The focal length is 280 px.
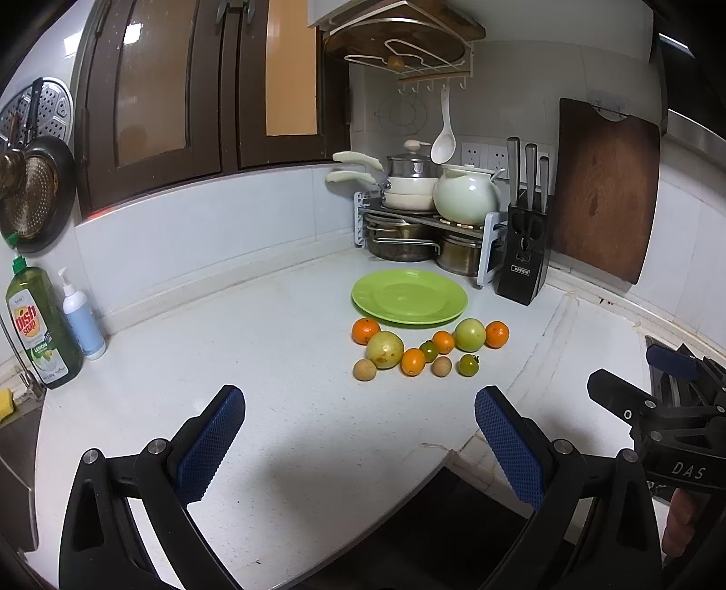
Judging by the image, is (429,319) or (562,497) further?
(429,319)

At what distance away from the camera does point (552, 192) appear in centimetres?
52.1

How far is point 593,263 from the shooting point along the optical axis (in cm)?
48.3

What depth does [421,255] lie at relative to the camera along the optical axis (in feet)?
2.352

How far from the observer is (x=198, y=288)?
55.0 centimetres

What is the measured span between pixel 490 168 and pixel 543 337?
0.476m

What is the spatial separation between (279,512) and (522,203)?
603mm

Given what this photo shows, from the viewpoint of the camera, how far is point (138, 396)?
0.300 m

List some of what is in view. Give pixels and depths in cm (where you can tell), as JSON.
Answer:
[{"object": "wooden cutting board", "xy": [604, 191]}, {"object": "black knife block", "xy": [522, 254], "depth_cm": 49.4}, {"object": "pump bottle", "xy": [84, 318]}, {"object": "empty green plate", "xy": [409, 297], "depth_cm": 54.0}]

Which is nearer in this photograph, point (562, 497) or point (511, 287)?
point (562, 497)

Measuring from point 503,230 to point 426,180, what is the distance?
0.227 metres

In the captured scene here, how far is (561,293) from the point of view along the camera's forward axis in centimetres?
57.0

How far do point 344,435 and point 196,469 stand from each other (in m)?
0.236

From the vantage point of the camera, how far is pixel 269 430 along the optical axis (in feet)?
0.926

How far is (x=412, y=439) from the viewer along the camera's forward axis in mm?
273

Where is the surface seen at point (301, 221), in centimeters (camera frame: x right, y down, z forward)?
(-15.2, -22.5, 69.3)

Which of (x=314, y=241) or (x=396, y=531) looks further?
(x=314, y=241)

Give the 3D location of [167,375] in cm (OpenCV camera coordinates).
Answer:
(-29.5, 10.4, 34.5)
